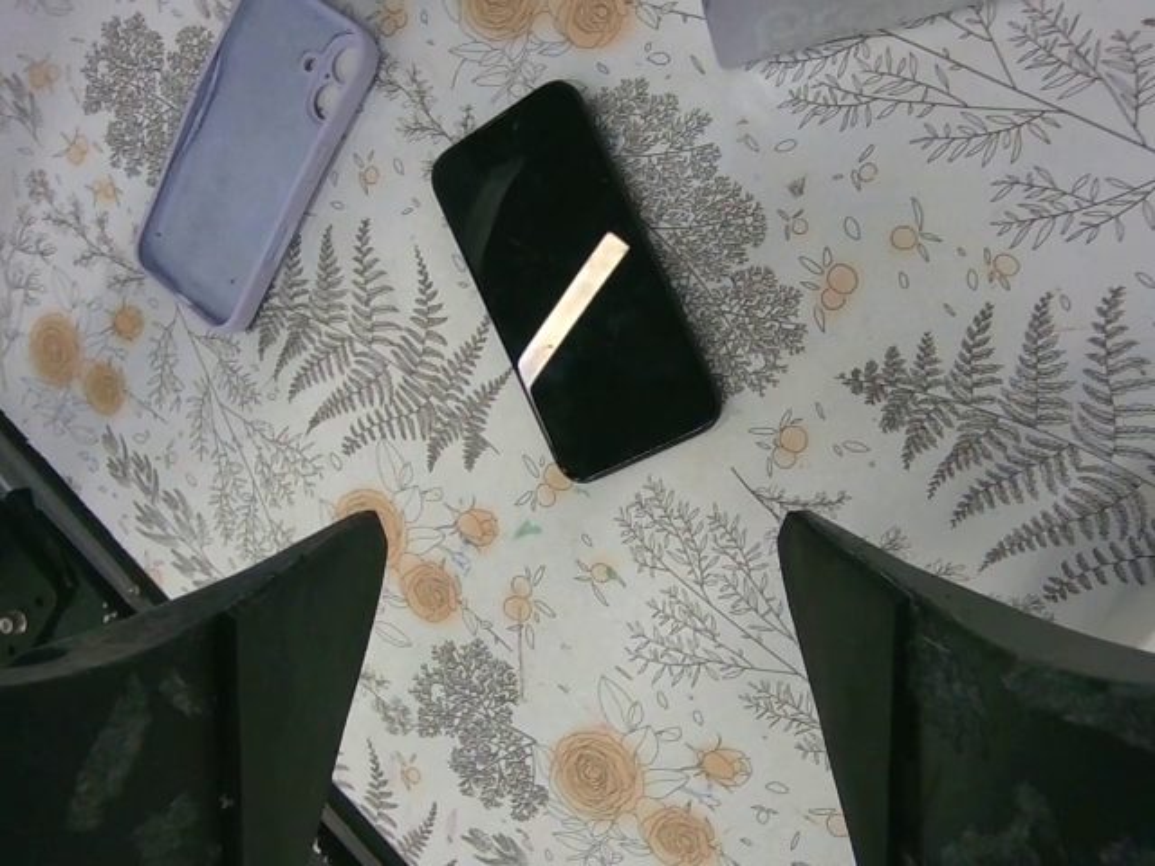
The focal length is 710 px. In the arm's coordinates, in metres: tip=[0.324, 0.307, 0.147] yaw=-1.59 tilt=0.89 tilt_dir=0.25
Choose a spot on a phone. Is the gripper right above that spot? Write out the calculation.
Phone: at (580, 298)
Where the gripper would land: (691, 482)
Gap right in the image ≈ -0.040 m
Gap up in the image ≈ 0.072 m
Image right, in the arm's axes = (cos(yaw), sin(yaw)) = (cos(-1.59), sin(-1.59)) = (-0.019, -1.000)
Image up, in the arm's axes = (-sin(yaw), cos(yaw)) = (1.000, -0.019)
Move = gap right × image right + gap up × image up = -0.040 × (-0.019, -1.000) + 0.072 × (1.000, -0.019) = (0.073, 0.039) m
Goal = tip + move = (0.324, 0.307) + (0.073, 0.039) = (0.397, 0.346) m
Distance to move = √(0.073² + 0.039²) = 0.083 m
Lined up (within 0.02 m)? 0.083 ≥ 0.02, so no
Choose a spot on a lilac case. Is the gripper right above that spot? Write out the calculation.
Lilac case: at (255, 145)
Where the gripper would land: (691, 482)
Gap right in the image ≈ -0.201 m
Gap up in the image ≈ 0.155 m
Image right, in the arm's axes = (cos(yaw), sin(yaw)) = (cos(-1.59), sin(-1.59)) = (-0.019, -1.000)
Image up, in the arm's axes = (-sin(yaw), cos(yaw)) = (1.000, -0.019)
Move = gap right × image right + gap up × image up = -0.201 × (-0.019, -1.000) + 0.155 × (1.000, -0.019) = (0.159, 0.198) m
Goal = tip + move = (0.324, 0.307) + (0.159, 0.198) = (0.483, 0.505) m
Distance to move = √(0.159² + 0.198²) = 0.254 m
Lined up (within 0.02 m)? 0.254 ≥ 0.02, so no
